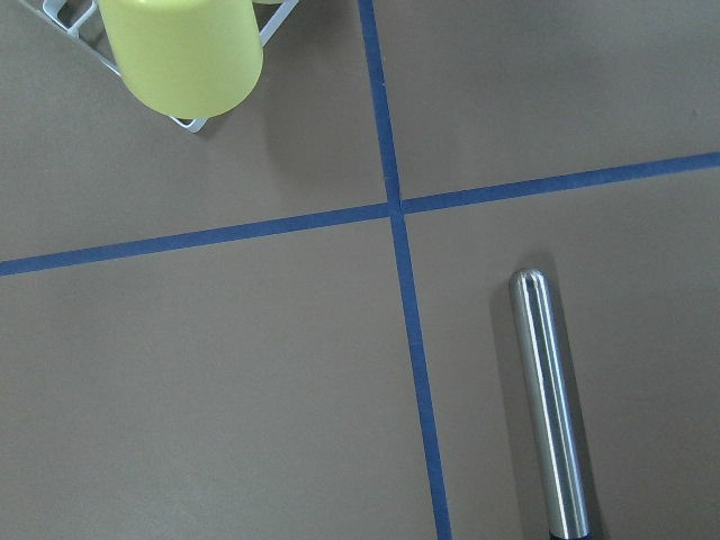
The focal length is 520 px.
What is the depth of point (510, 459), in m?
0.354
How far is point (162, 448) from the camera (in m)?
0.363
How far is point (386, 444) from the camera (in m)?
0.358
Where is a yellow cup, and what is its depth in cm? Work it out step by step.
Location: (188, 55)
Endpoints: (115, 59), (262, 59)
Apparent size = 262 - 115 = 147 px
Actual size ≈ 7.2 cm
Depth = focal length × actual size / apparent size = 520 × 7.2 / 147 = 25.5 cm
